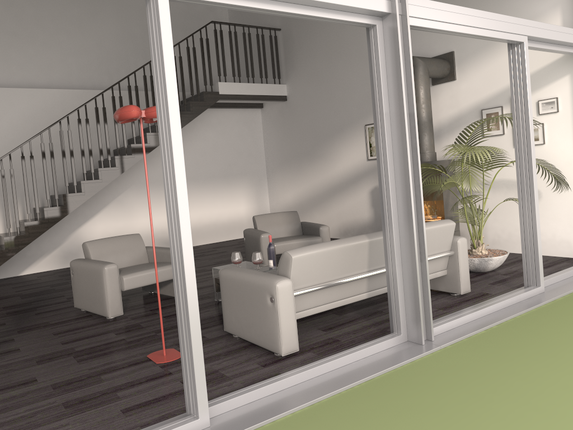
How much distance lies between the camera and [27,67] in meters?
8.96

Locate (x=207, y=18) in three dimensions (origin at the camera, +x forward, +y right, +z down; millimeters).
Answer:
(11041, -1763, -3952)

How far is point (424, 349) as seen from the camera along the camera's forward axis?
323cm

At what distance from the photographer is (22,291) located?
659cm

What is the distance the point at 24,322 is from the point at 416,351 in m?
3.85

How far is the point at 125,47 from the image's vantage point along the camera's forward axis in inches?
393

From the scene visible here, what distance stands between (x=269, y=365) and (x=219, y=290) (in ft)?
6.31

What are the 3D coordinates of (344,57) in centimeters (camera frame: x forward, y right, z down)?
(835, 99, -232)

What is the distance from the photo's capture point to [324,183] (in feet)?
29.9

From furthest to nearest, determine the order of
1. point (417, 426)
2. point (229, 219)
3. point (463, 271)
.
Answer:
point (229, 219), point (463, 271), point (417, 426)

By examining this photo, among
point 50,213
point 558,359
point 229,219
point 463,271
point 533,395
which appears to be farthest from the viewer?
point 229,219

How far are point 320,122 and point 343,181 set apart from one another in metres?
1.20

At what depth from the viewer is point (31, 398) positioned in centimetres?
304

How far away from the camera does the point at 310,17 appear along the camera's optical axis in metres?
3.00

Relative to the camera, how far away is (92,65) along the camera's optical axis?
9610 millimetres

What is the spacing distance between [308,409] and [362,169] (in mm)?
5992

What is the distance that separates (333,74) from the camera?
8639 mm

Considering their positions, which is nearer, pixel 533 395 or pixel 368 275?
pixel 533 395

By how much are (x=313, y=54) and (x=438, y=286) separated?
18.6 feet

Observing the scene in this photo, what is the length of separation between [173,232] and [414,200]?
1693 millimetres

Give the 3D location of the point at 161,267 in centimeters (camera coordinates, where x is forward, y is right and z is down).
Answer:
(502, -127, 72)

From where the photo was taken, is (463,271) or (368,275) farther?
(463,271)

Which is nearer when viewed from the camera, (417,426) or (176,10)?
(417,426)
